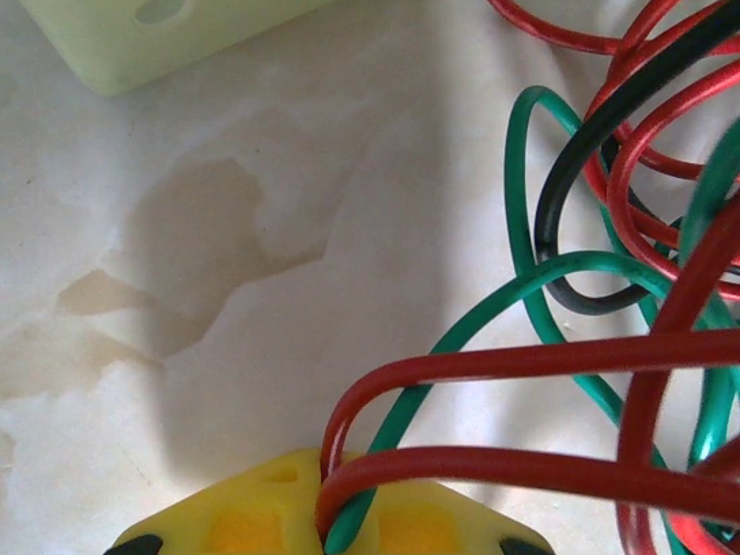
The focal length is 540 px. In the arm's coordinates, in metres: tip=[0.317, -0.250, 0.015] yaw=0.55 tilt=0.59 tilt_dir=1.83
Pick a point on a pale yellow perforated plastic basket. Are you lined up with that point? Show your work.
Pale yellow perforated plastic basket: at (127, 19)
Going straight down, the gripper lands at: (327, 478)
Offset right in the picture ~ -0.033 m
Offset up in the picture ~ 0.068 m
Picture right, in the arm's axes = (cos(yaw), sin(yaw)) = (cos(0.55), sin(0.55)) = (0.853, 0.523)
Picture up, in the arm's axes = (-sin(yaw), cos(yaw)) = (-0.523, 0.853)
Move = offset right * picture right + offset up * picture up = -0.033 * (0.853, 0.523) + 0.068 * (-0.523, 0.853) = (-0.064, 0.041) m
New position = tip + move = (0.317, -0.250) + (-0.064, 0.041) = (0.253, -0.209) m
Length of the move = sqrt((-0.064)**2 + 0.041**2) = 0.076 m
Lined up (within 0.02 m)? 0.076 >= 0.02, so no
